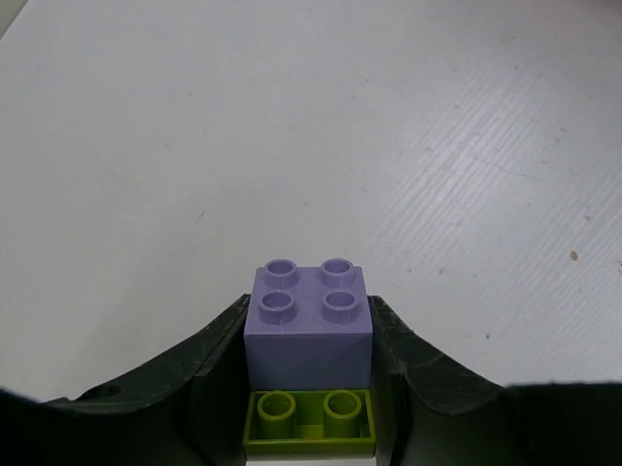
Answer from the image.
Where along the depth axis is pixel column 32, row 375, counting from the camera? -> Pixel column 32, row 375 sits about 36.2 cm away.
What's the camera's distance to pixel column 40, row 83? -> Roughly 40.6 cm.
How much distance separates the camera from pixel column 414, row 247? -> The camera is 29.5 cm from pixel column 414, row 247.
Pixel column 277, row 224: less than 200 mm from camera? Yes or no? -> no
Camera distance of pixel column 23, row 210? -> Pixel column 23, row 210 sits about 39.0 cm away.
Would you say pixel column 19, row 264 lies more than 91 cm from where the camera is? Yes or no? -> no
